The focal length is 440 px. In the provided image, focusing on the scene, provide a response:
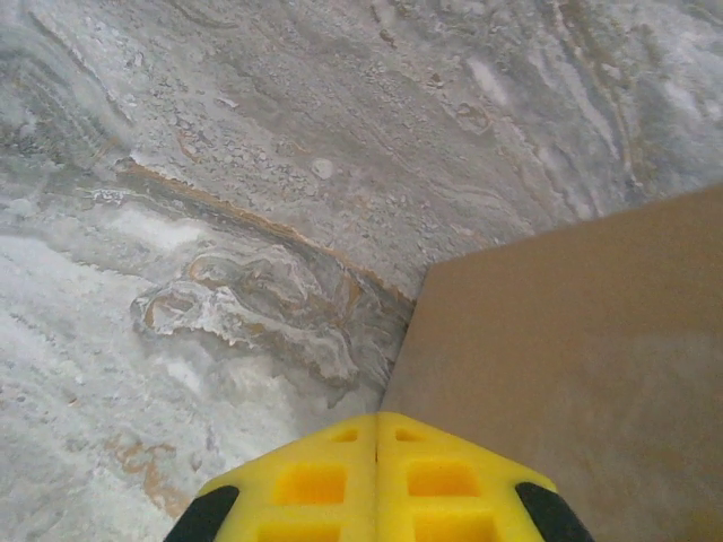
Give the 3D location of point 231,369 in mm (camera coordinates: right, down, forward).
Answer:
(-61, 44, 200)

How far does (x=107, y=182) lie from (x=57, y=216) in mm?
24

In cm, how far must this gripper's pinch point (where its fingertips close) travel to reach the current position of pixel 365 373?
12.7

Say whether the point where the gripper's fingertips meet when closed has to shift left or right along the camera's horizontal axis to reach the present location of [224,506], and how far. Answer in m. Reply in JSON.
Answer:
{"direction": "left", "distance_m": 0.020}

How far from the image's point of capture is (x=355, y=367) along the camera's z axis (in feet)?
0.716

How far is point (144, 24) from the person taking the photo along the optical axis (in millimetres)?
199

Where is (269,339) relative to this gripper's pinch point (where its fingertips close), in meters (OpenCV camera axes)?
(-0.047, -0.004, 0.113)

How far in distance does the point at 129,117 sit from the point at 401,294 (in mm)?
150

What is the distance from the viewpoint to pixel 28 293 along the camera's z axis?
17.8 cm

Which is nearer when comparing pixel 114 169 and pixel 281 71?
pixel 114 169

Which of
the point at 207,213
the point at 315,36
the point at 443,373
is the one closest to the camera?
the point at 443,373

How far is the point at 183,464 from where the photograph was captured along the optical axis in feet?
0.626

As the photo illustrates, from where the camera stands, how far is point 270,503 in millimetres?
60

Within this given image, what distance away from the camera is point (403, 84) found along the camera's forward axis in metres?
0.238

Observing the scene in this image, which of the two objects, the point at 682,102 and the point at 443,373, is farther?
the point at 682,102

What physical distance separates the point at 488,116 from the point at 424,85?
1.67 inches

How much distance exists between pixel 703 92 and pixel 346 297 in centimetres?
30.2

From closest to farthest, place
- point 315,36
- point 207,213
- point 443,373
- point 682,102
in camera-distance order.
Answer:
point 443,373 < point 207,213 < point 315,36 < point 682,102

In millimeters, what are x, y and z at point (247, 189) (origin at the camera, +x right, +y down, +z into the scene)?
(-56, -39, 208)

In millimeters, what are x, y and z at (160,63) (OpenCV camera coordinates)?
(-94, -95, 200)

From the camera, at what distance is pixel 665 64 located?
0.303 meters

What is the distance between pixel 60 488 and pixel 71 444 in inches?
0.68

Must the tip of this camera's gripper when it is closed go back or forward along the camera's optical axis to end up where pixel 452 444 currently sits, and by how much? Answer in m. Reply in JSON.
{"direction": "back", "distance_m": 0.018}

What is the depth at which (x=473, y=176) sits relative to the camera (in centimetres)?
24.8

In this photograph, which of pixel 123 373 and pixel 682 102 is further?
pixel 682 102

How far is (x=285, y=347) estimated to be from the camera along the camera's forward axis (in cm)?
20.8

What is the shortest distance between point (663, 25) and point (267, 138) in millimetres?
291
